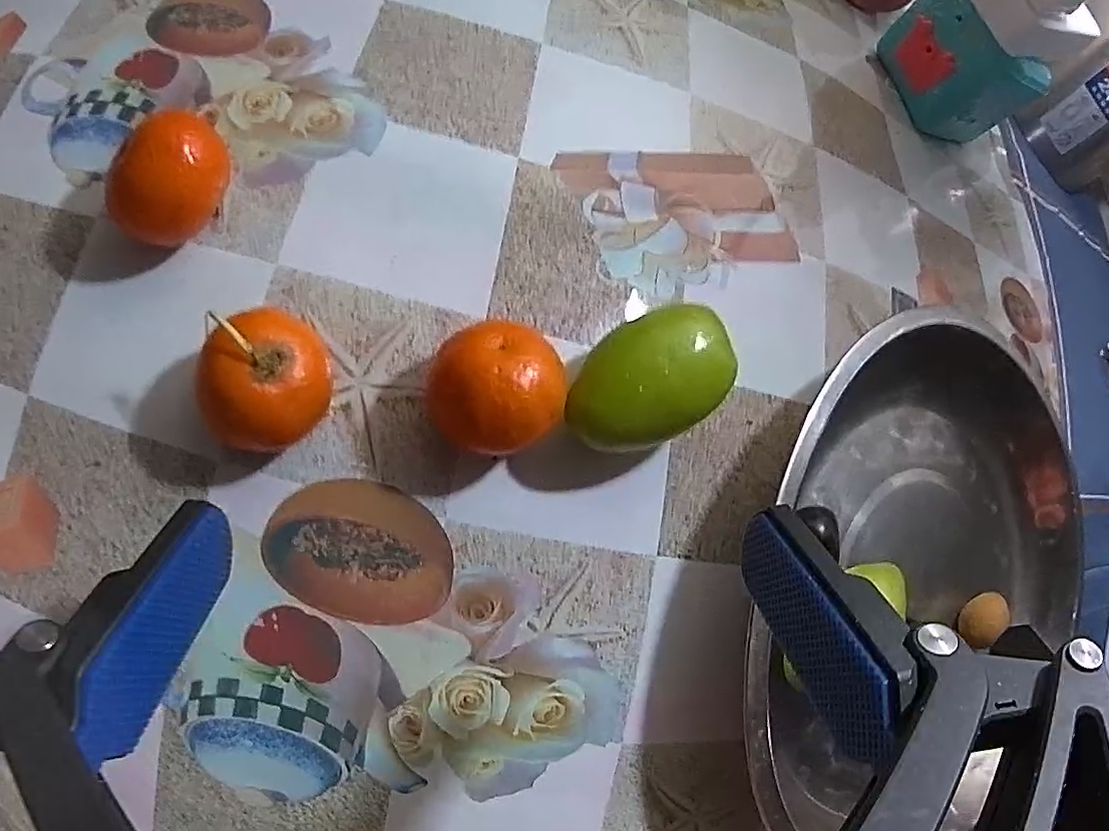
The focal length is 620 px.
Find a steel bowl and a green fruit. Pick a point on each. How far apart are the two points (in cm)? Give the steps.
Steel bowl: at (935, 453), depth ≈ 21.5 cm
Green fruit: at (662, 368), depth ≈ 16.2 cm
Difference across the image ≈ 15.8 cm
Depth difference = 21.5 - 16.2 = 5.3 cm
Straight-line distance = sqrt(difference across the image^2 + depth difference^2) = sqrt(15.8^2 + 5.3^2) = 16.7 cm
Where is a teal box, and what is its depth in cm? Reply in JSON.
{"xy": [941, 55], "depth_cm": 25.3}
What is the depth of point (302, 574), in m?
0.15
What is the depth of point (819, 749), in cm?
16.3
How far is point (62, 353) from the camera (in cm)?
15.8
